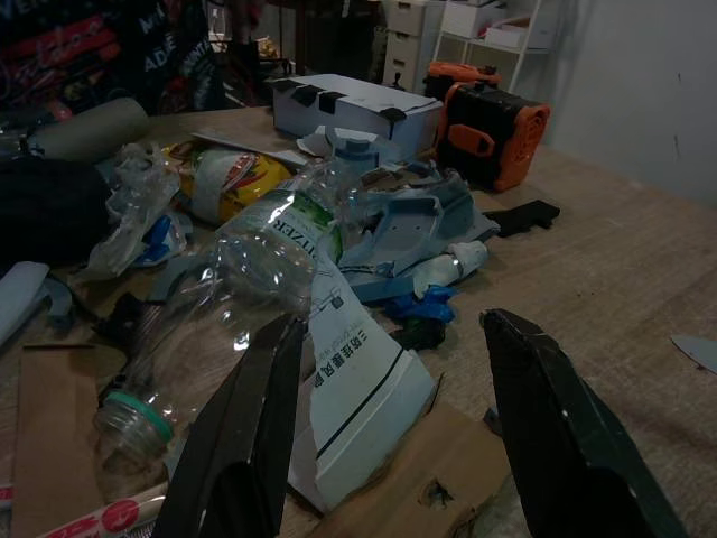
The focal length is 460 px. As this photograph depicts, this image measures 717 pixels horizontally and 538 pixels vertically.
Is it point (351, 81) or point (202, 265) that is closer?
point (202, 265)

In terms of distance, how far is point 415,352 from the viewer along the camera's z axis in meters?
0.22

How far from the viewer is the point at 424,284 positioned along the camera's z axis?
11.04 inches

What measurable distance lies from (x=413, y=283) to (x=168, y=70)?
48.6 cm

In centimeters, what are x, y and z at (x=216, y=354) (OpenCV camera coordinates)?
(-5.9, 3.5, 18.7)

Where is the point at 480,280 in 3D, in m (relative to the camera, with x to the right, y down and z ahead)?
(0.079, 0.008, 0.302)

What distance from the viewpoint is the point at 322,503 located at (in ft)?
0.52

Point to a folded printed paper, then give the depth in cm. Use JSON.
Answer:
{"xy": [355, 387], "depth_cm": 18.3}

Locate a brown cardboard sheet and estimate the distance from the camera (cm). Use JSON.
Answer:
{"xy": [431, 483], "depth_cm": 17.0}

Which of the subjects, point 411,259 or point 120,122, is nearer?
point 411,259

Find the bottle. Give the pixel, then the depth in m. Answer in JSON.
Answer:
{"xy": [241, 294], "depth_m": 0.210}

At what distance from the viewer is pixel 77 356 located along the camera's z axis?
204 millimetres

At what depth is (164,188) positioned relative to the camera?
0.889 ft

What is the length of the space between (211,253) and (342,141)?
0.22 m

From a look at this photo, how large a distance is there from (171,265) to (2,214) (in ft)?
0.28

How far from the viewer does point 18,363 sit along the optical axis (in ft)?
0.67

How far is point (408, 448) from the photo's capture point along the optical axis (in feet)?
0.59

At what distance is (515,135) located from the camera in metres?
0.39

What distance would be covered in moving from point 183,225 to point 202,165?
0.04 meters

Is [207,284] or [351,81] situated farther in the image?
[351,81]
